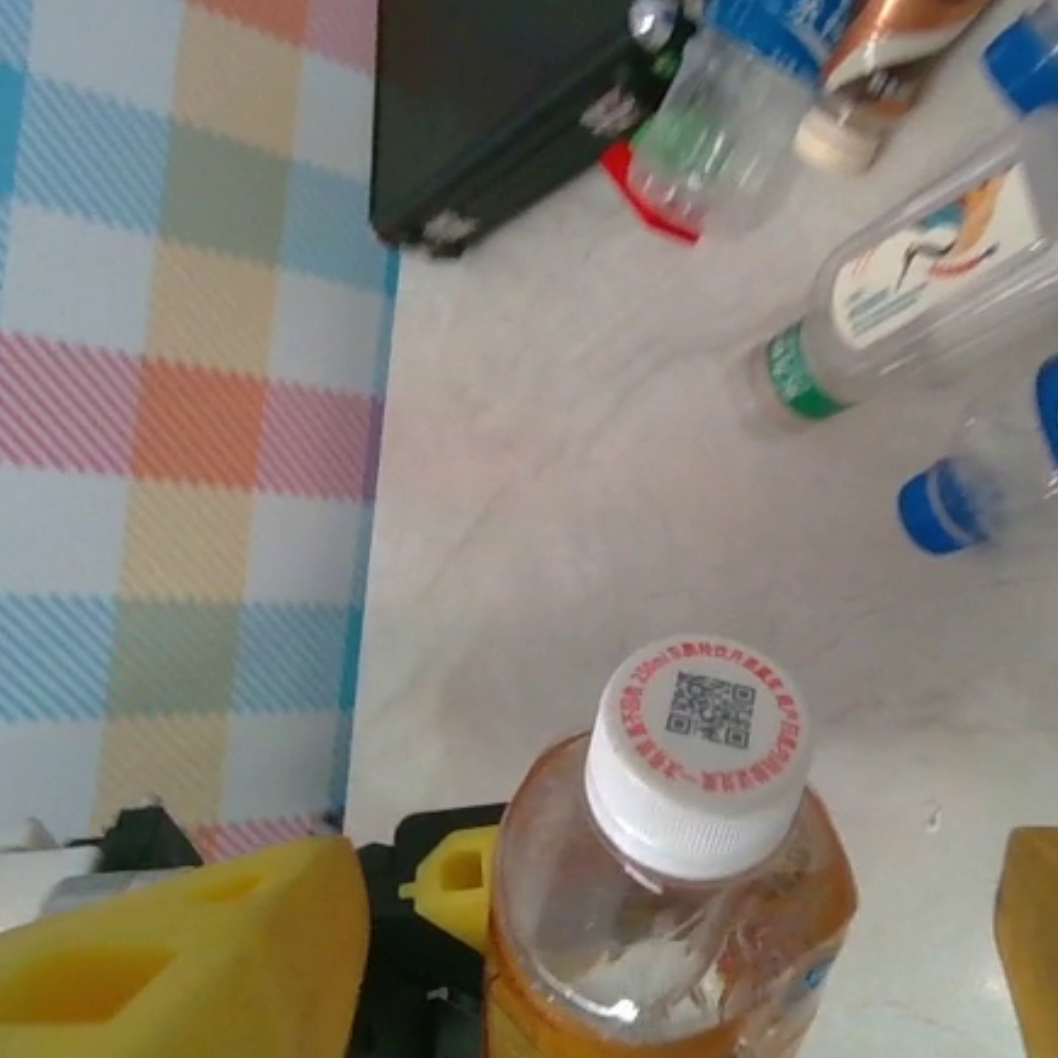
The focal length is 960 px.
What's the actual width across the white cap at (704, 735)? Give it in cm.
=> Approximately 2.8 cm.
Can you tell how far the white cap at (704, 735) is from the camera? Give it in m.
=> About 0.124 m from the camera.
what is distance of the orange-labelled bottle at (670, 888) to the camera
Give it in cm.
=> Roughly 13.4 cm from the viewpoint.
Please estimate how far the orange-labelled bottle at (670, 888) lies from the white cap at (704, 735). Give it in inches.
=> Best guess: 1.0 in.
